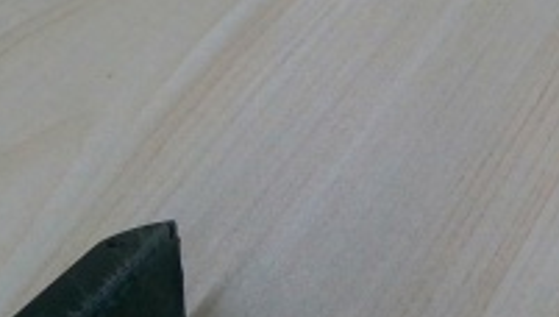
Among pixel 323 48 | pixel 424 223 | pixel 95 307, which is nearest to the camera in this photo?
pixel 95 307

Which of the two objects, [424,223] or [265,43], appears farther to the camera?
[265,43]

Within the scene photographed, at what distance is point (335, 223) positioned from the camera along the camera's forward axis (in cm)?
11.3

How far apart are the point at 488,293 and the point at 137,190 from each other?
69mm

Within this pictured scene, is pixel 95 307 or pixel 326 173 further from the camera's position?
pixel 326 173

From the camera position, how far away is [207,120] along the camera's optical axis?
0.13 metres

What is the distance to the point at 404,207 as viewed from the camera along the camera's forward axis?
0.11 meters

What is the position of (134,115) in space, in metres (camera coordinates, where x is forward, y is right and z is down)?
(0.133, -0.029, -0.009)

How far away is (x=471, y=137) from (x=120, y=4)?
88 mm

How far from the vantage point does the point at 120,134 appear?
0.13m

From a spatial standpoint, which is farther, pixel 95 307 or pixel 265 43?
pixel 265 43

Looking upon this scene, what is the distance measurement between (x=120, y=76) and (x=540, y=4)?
9.7cm

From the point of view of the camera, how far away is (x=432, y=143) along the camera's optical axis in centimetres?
12.0

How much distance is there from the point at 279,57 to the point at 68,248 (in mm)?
59

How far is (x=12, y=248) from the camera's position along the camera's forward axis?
0.12 m

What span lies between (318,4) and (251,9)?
0.02 m

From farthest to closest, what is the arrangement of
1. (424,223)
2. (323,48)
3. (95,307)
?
(323,48), (424,223), (95,307)

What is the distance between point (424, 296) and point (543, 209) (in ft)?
0.10

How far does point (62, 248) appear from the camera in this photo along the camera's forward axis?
0.384 ft

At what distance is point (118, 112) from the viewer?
13.4cm

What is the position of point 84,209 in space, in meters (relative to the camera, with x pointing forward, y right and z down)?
(0.121, -0.037, 0.010)

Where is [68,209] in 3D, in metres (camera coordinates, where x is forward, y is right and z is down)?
(0.122, -0.040, 0.010)

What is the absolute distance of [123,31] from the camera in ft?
0.48
